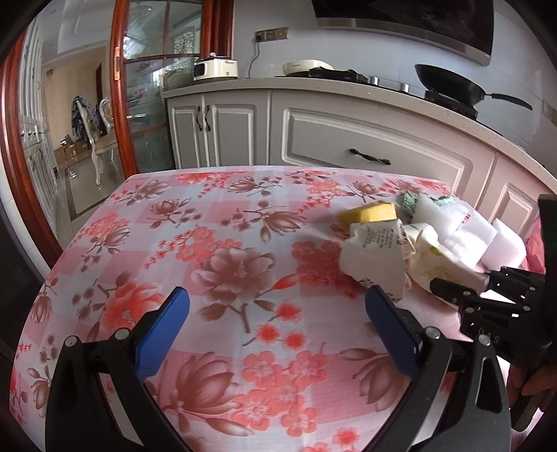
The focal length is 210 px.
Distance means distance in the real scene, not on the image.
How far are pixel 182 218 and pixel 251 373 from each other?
8.47 inches

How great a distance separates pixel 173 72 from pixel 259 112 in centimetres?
101.3

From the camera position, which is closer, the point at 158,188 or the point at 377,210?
the point at 377,210

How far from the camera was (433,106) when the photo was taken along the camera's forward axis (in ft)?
1.161

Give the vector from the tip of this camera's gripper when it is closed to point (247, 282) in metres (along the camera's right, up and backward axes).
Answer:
(-0.027, -0.015, -0.063)

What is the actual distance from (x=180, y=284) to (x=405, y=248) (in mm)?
211

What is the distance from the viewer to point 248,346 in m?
0.144

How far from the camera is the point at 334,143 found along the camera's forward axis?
60.7 cm

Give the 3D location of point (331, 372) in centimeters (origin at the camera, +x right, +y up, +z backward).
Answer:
(4.0, -10.5, -12.7)

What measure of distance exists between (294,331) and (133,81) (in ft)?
4.835

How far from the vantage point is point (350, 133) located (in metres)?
0.559

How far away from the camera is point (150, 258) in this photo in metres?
0.209

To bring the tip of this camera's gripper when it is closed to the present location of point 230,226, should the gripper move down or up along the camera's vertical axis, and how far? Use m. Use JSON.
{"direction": "up", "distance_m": 0.037}

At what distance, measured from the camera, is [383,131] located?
500 millimetres

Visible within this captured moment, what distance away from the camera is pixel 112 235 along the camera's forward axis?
23.7 centimetres

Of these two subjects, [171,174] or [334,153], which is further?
[334,153]

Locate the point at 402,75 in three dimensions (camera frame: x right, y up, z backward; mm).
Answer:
(612, 750, -716)

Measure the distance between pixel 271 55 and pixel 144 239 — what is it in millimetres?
1372

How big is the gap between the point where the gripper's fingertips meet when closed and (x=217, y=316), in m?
0.071

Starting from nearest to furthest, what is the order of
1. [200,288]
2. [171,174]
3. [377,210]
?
[200,288] → [377,210] → [171,174]

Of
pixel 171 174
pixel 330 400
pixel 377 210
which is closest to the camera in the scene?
pixel 330 400

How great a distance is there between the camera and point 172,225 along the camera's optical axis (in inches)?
10.16

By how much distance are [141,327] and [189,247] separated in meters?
0.163

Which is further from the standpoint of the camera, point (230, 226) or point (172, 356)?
point (230, 226)

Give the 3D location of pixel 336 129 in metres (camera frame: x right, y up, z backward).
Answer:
(0.176, 0.298, -0.579)

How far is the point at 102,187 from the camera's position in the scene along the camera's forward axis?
178.2 cm

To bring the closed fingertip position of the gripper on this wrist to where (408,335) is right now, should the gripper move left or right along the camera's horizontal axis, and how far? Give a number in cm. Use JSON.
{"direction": "right", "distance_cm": 5.3}
